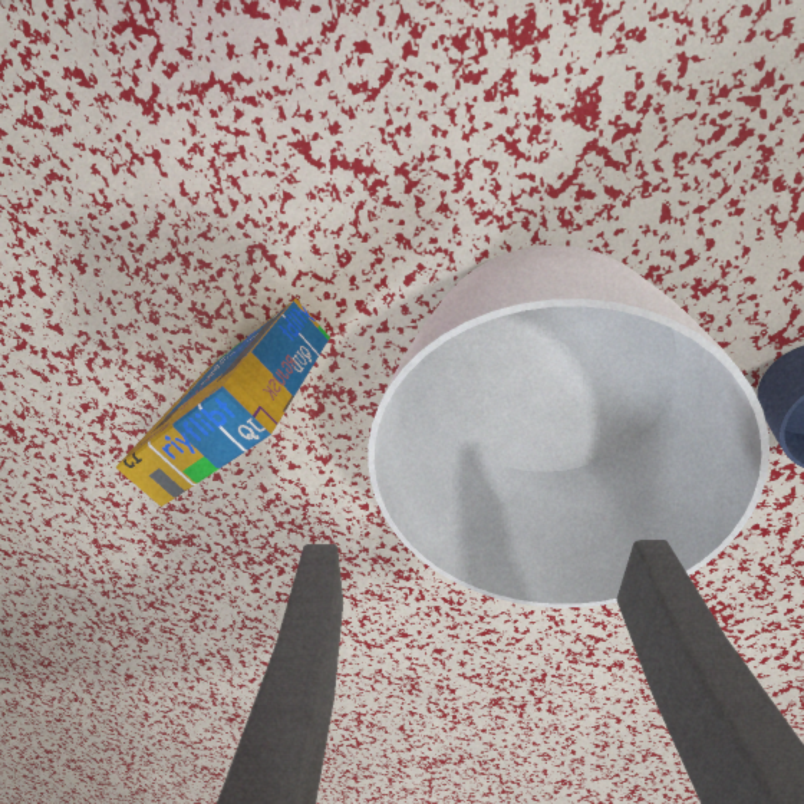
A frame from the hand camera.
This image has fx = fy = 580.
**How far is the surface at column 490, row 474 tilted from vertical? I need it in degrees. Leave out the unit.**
9

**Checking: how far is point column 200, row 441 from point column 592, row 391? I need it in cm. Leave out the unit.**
13

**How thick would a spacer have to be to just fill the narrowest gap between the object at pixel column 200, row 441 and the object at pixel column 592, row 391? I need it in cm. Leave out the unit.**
3

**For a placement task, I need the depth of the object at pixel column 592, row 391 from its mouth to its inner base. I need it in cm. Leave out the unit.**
6

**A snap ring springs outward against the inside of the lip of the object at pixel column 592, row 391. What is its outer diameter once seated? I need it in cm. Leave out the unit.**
10

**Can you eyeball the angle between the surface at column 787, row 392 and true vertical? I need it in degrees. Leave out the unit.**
2

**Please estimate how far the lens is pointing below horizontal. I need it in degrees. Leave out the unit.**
57

